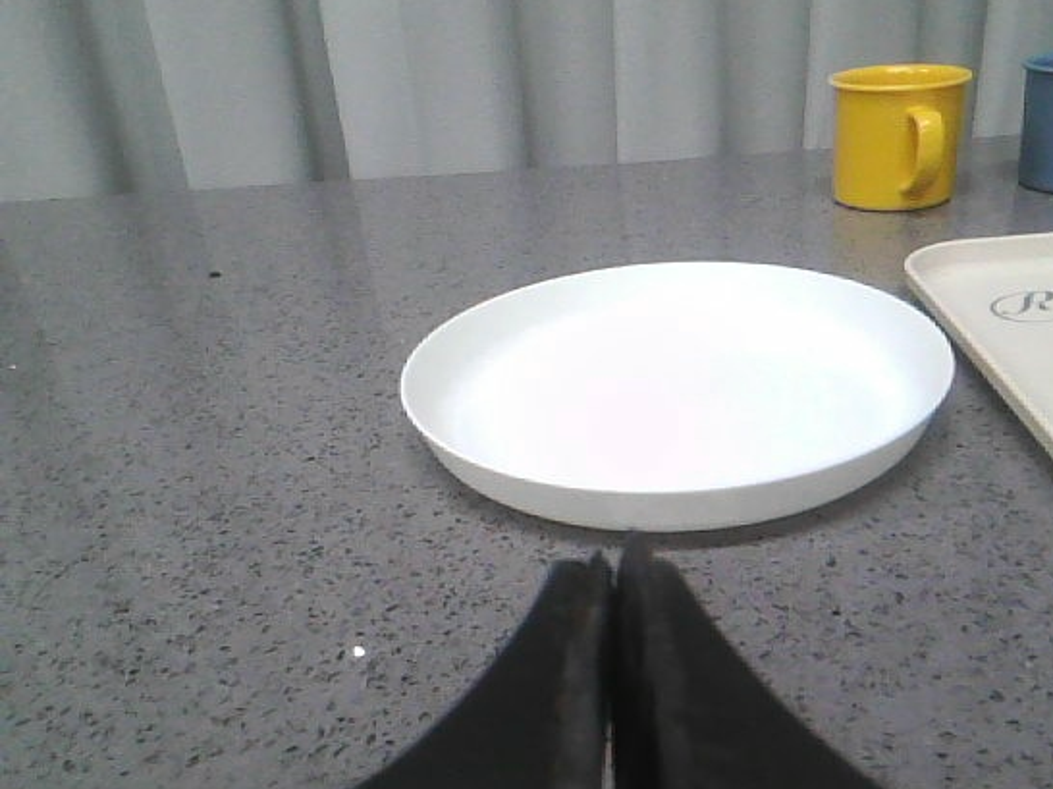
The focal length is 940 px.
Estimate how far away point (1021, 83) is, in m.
0.688
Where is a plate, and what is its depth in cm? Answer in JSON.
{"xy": [662, 396], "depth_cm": 34.1}
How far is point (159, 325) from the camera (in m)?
0.451
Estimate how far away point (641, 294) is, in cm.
41.5
